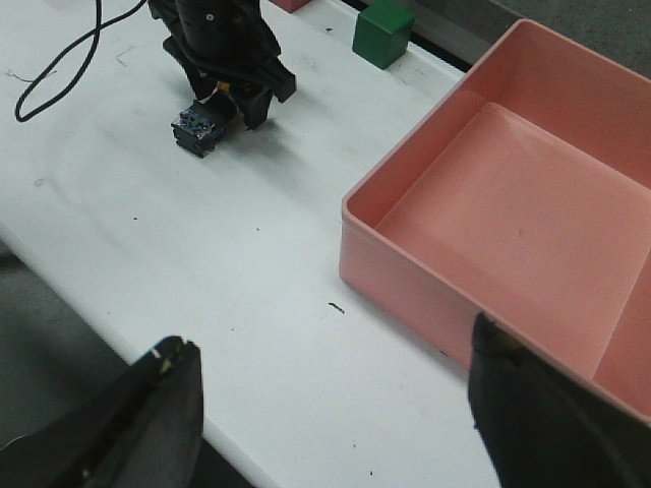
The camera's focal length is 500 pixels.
In this image, the depth of pixel (269, 186) is roughly 0.48m.
Of pixel (410, 243) and pixel (433, 83), the one in front from the camera's view is pixel (410, 243).
Pixel (79, 138) sits 0.49m from the camera.
Pixel (121, 272) sits 0.42m from the camera.
The camera is separated from pixel (642, 75) by 0.50m.
